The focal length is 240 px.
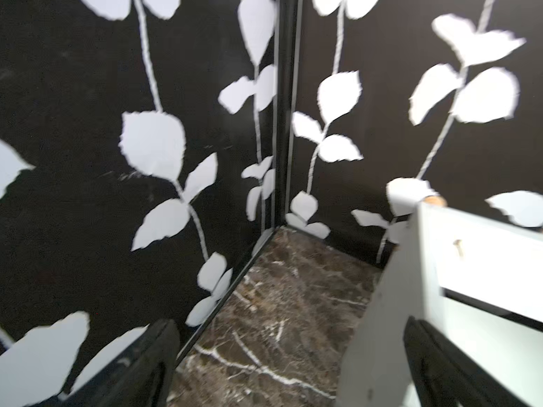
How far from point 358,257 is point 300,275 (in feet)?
0.56

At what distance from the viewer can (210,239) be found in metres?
0.47

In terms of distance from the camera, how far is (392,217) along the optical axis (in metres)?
0.53

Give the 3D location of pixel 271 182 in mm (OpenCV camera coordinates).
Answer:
(2, -53, 623)

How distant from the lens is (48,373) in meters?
0.29

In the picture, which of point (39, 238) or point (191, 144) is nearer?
point (39, 238)

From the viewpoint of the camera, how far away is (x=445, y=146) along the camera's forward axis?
40.0cm

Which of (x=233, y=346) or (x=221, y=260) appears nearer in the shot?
(x=233, y=346)

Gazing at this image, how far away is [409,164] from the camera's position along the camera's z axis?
0.45 m

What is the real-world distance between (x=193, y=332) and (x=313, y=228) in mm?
380

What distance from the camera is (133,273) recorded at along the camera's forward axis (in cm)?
33.9

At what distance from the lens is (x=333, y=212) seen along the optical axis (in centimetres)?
61.7

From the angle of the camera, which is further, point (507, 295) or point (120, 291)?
point (120, 291)

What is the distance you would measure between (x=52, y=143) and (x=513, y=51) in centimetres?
55.0

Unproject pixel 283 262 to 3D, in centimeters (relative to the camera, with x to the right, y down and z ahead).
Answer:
(3.3, 14.0, 60.2)

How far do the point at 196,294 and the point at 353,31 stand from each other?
0.54 metres

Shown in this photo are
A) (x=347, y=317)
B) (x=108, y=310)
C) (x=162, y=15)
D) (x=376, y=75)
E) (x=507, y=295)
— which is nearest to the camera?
(x=507, y=295)

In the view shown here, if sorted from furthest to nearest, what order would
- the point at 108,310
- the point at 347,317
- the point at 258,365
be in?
the point at 347,317 > the point at 258,365 > the point at 108,310

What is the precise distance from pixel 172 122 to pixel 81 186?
119mm

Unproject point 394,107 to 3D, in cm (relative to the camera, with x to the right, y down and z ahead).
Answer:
(22.8, -16.7, 41.2)

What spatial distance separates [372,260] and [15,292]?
63.3 centimetres

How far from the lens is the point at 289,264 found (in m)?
0.60

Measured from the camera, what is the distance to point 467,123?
1.198ft
